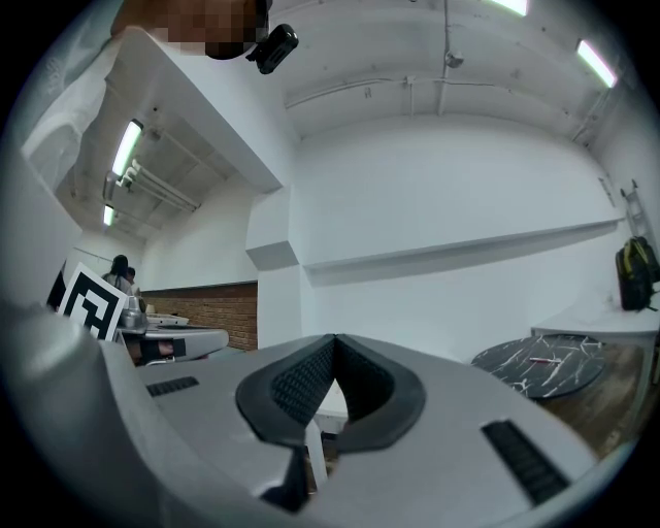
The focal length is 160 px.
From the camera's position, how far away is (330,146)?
142.0cm

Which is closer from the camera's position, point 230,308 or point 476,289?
point 476,289

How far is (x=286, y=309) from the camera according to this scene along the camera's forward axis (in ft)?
3.520

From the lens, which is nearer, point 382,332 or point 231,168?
point 382,332

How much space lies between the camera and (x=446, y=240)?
0.886 meters

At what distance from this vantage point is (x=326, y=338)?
100mm

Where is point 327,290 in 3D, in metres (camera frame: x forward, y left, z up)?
(1.218, 0.046, -0.225)

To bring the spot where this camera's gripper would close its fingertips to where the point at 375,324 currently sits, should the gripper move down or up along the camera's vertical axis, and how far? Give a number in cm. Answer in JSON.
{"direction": "down", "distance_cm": 39.4}

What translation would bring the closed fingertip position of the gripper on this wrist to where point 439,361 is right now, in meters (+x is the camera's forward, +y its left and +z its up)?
(-0.044, -0.061, 0.002)

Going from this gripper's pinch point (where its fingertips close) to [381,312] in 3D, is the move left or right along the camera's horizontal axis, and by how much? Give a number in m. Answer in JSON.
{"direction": "right", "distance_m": 0.349}

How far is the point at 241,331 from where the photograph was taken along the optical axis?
1.381m

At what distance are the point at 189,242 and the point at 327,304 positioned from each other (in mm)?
2406

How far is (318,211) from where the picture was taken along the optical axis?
1.231 metres

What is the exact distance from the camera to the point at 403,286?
105.8cm

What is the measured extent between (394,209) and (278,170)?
984 mm

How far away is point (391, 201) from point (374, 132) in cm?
93.2

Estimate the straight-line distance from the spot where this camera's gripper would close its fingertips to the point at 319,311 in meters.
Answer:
1.146

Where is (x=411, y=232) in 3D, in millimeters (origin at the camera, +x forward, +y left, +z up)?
(969, -526, 197)

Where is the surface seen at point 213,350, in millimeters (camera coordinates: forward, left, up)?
(138, 136, -101)

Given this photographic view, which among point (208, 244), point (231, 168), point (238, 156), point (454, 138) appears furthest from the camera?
point (231, 168)

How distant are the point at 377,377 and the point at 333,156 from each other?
5.587ft

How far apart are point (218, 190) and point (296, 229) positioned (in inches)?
77.60

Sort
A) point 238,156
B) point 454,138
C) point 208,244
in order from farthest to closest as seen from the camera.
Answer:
point 208,244
point 454,138
point 238,156

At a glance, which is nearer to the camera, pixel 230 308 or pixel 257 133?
pixel 257 133

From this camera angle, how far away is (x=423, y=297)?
0.997 metres

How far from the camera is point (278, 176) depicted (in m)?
1.155

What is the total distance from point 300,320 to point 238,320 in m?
0.887
